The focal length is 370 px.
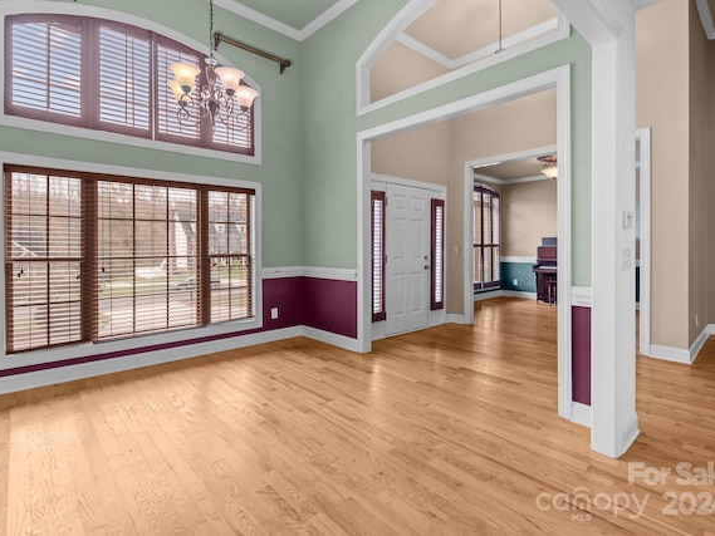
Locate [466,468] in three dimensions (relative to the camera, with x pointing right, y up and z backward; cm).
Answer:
(61, -113, -205)

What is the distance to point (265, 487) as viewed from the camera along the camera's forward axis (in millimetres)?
1901

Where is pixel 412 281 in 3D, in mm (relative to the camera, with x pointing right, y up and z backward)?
(833, -209, -5524)

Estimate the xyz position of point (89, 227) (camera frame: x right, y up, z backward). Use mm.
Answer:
(-2625, 394, -3570)

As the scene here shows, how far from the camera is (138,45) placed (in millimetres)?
3866

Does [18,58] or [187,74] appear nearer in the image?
[187,74]

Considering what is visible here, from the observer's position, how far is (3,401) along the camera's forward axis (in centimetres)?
301

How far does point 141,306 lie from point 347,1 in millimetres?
4248

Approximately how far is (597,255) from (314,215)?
3525 mm

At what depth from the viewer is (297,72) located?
512 cm

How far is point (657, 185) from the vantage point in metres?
4.00

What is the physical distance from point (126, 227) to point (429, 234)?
4.07 m

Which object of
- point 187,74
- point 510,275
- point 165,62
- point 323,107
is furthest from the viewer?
point 510,275

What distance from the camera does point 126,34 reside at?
378cm

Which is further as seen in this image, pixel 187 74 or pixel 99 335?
pixel 99 335

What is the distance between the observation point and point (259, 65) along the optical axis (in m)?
4.73

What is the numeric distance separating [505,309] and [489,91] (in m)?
5.41

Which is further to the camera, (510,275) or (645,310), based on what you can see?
(510,275)

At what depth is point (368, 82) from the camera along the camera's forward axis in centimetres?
447

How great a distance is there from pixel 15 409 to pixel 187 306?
5.50 ft

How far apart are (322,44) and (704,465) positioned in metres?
5.44

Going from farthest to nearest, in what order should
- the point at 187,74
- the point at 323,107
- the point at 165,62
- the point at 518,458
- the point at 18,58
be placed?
the point at 323,107 → the point at 165,62 → the point at 18,58 → the point at 187,74 → the point at 518,458

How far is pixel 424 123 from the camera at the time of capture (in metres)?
3.60
